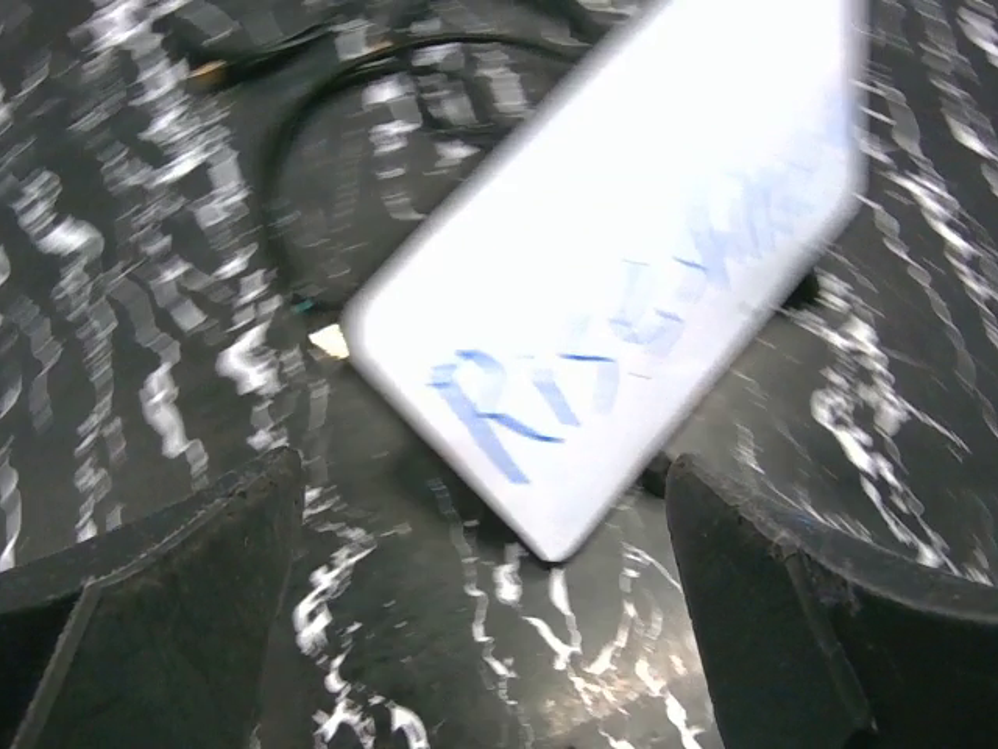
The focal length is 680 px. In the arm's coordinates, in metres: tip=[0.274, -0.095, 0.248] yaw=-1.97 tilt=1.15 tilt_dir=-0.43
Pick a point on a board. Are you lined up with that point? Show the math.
Board: pixel (548, 326)
Spot straight below the gripper: (460, 526)
Gap right in the picture ≈ 0.031 m
Gap up in the picture ≈ 0.068 m
Picture right, in the arm's axes = (cos(yaw), sin(yaw)) = (cos(-1.97), sin(-1.97)) = (-0.389, -0.921)
Picture up, in the arm's axes = (-sin(yaw), cos(yaw)) = (0.921, -0.389)
Move = gap right × picture right + gap up × picture up = 0.031 × (-0.389, -0.921) + 0.068 × (0.921, -0.389) = (0.051, -0.055) m
Goal = tip + move = (0.274, -0.095) + (0.051, -0.055) = (0.325, -0.150) m
Length of the move = √(0.051² + (-0.055)²) = 0.075 m
Lined up (within 0.02 m)? 0.075 ≥ 0.02, so no
